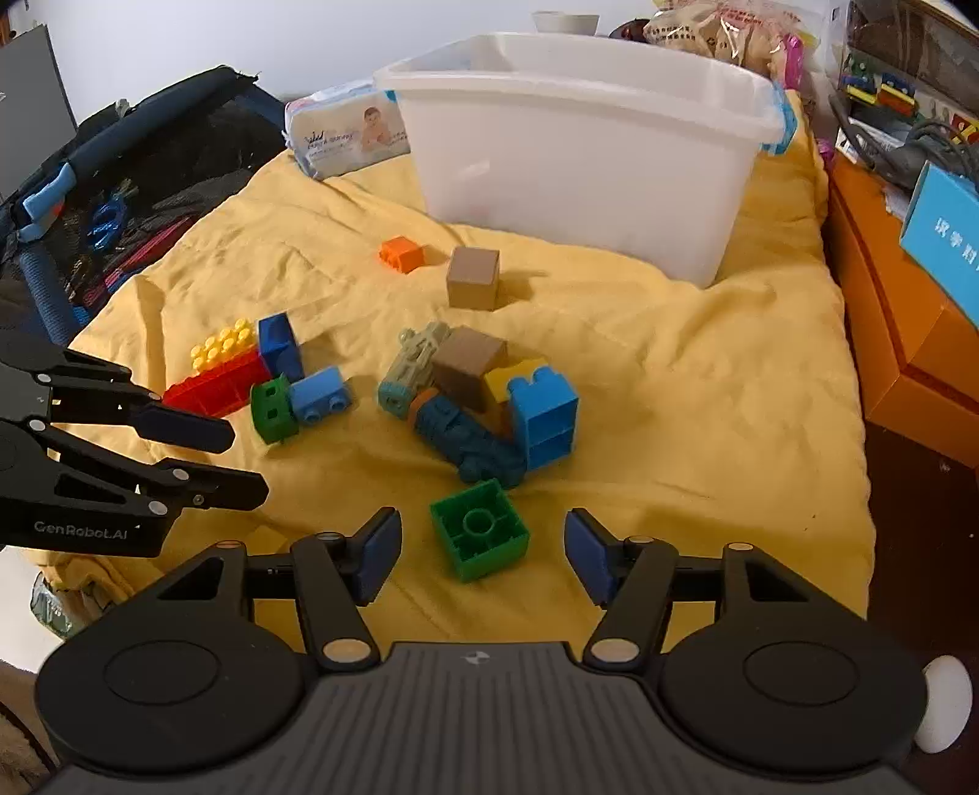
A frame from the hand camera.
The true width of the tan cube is 1.2 inches.
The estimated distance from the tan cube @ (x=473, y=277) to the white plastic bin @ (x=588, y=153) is 4.2 inches.
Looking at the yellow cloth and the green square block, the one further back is the yellow cloth.
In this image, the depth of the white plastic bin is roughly 9.4 inches.
